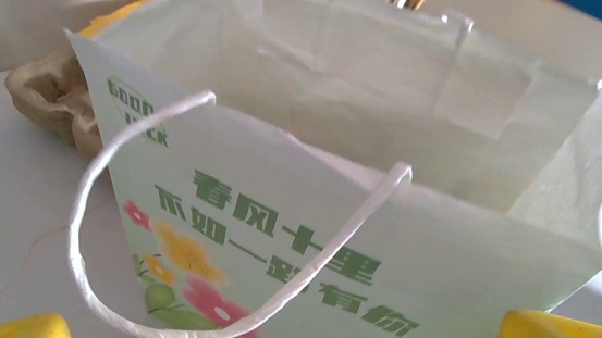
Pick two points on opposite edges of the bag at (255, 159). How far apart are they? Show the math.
True span: about 20.0 cm
Opposite edges: (88, 84), (564, 299)
Span in the image = sqrt((564 - 88)^2 + (299 - 84)^2) = 522 px
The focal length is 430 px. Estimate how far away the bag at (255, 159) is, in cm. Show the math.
Distance from the camera = focal length * true span / span in the image = 430 * 20.0 / 522 = 16.5 cm
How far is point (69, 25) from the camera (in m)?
0.612
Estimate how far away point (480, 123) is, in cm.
23.0
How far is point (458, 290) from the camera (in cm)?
15.2
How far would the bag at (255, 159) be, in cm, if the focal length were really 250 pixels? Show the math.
Distance from the camera = focal length * true span / span in the image = 250 * 20.0 / 522 = 9.6 cm
